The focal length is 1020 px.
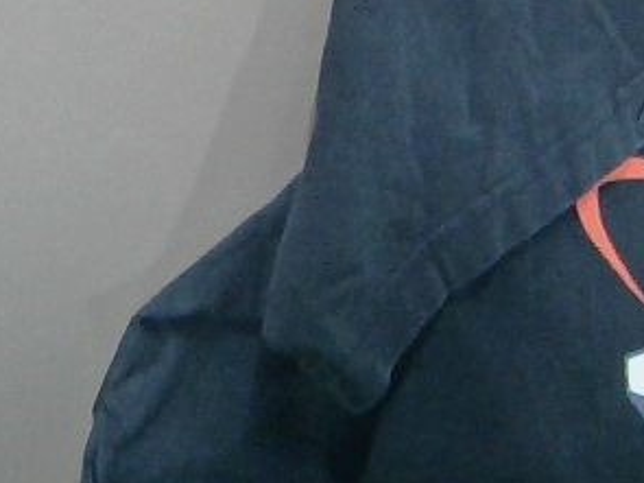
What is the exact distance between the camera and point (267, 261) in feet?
1.068

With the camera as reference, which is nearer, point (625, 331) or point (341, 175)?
point (341, 175)

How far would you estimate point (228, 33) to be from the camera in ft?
1.122

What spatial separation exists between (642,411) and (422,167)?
4.23 inches

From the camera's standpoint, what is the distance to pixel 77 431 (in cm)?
31.1

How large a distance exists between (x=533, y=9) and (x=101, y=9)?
0.153 meters

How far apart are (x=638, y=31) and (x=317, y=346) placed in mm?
176

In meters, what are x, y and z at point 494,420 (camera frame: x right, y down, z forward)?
(0.054, 0.056, 0.332)

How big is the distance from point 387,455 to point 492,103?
0.401 ft

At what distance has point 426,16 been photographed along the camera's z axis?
13.78 inches

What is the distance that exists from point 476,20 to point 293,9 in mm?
64

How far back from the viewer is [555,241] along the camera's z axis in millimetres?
352

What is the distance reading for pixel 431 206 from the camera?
0.332m

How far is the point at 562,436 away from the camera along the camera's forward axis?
335 mm

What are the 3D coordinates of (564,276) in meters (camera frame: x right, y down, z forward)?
(0.080, 0.011, 0.349)

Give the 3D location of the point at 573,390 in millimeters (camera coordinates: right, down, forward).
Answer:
(80, 47, 339)

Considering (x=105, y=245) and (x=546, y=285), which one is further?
(x=546, y=285)

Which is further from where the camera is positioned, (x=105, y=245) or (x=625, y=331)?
(x=625, y=331)

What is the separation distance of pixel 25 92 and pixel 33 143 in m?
0.017

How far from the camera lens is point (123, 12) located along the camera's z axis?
33.0 centimetres

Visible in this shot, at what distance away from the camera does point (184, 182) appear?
0.331 meters
